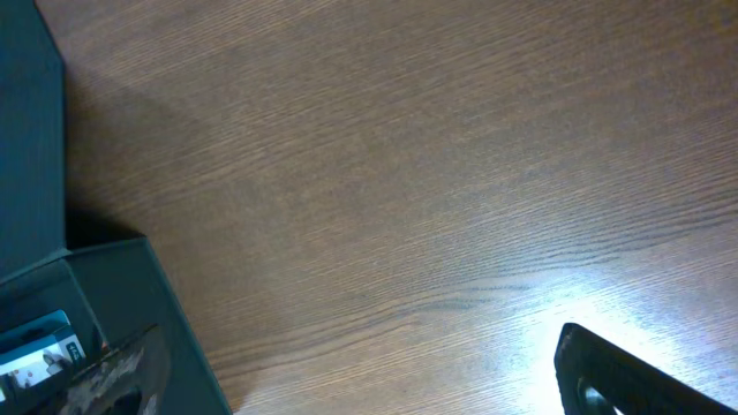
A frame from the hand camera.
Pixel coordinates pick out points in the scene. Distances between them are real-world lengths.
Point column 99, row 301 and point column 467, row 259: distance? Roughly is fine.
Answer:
28cm
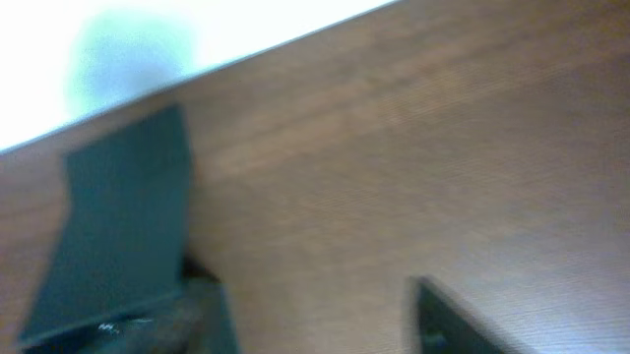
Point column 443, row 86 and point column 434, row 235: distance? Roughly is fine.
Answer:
16cm
